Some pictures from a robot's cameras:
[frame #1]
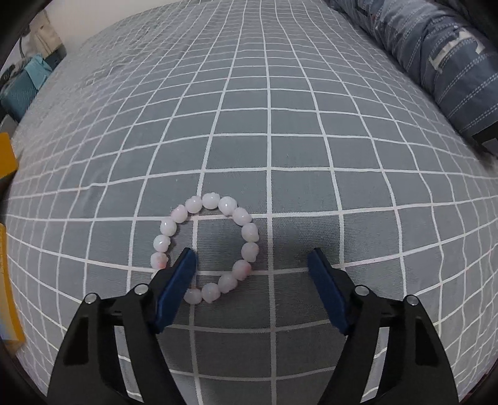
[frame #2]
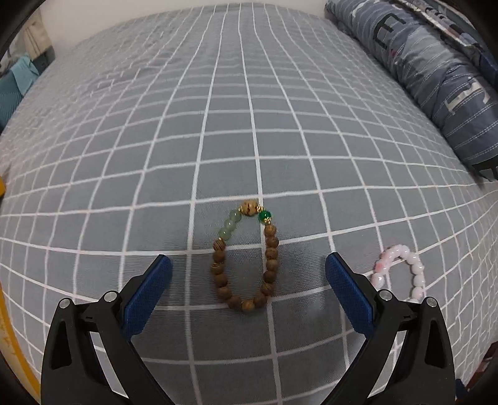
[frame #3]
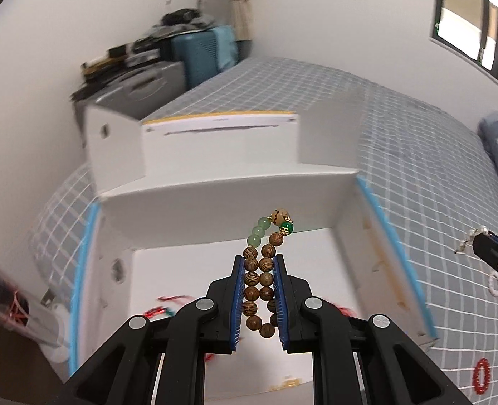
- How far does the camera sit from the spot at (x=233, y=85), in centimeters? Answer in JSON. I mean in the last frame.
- {"estimate_cm": 81.8}
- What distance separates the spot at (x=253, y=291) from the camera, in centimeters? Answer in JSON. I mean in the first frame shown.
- {"estimate_cm": 9.8}
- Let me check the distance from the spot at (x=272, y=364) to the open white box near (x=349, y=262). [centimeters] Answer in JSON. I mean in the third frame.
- {"estimate_cm": 18.3}
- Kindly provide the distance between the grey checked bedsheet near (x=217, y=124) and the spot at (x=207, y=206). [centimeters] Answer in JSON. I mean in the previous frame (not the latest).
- {"estimate_cm": 9.4}
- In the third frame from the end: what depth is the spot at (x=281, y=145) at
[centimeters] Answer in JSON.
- {"estimate_cm": 14.0}
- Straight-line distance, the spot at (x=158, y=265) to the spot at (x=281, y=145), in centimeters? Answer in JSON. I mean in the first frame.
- {"estimate_cm": 11.9}
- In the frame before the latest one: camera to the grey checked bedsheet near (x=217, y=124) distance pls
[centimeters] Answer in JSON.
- {"estimate_cm": 18.0}
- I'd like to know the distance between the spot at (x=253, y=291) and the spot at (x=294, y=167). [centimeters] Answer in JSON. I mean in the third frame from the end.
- {"estimate_cm": 8.5}
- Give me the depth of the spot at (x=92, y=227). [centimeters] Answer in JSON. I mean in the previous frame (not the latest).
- {"estimate_cm": 11.8}
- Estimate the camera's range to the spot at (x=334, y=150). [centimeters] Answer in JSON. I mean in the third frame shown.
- {"estimate_cm": 32.3}
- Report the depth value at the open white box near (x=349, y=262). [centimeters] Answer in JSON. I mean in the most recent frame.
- {"estimate_cm": 29.7}
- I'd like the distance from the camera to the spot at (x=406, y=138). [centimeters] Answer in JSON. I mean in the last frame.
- {"estimate_cm": 63.3}
